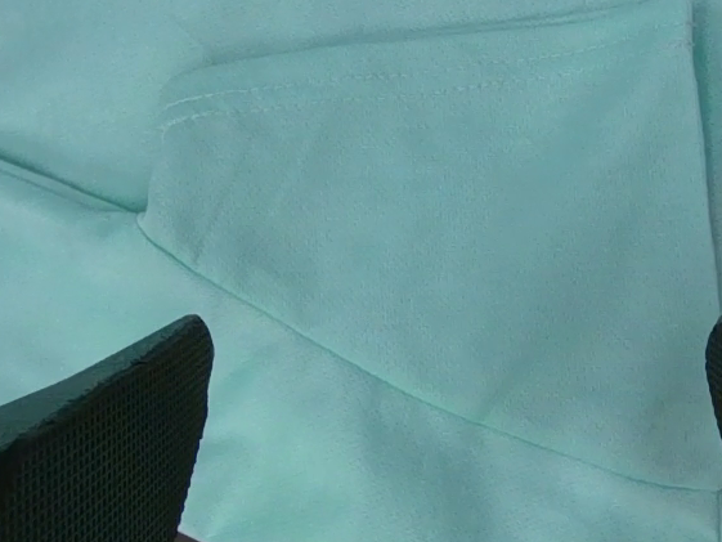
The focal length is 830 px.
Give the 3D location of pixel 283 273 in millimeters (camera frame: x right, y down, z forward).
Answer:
(-23, 1, 265)

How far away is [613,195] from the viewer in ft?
0.77

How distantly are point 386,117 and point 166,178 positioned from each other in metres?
0.07

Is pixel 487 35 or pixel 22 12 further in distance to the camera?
pixel 22 12

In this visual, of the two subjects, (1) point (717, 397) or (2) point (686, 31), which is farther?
(2) point (686, 31)

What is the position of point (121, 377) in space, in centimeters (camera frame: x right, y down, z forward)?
(-3.2, 1.4, 11.8)

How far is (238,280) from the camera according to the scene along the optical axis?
269 mm

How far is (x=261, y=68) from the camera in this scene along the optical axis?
0.851 feet

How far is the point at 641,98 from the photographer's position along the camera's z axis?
0.751 feet

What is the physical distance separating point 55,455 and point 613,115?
0.599 ft

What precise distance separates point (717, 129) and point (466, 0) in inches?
3.25

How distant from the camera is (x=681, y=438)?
9.33 inches

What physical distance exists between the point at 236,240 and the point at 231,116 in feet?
0.13

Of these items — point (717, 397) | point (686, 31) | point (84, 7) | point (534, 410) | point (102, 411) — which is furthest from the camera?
point (84, 7)

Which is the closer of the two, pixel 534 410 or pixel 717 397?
pixel 717 397

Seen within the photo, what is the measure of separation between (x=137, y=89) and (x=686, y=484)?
209 mm

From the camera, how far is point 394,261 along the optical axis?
25.5cm

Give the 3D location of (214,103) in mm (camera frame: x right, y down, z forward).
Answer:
(-45, -53, 265)

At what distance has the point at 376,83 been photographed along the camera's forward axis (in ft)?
0.82

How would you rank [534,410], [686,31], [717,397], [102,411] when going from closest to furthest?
[102,411]
[717,397]
[686,31]
[534,410]

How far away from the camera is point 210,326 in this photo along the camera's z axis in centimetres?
27.3

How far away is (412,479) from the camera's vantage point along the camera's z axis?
261mm
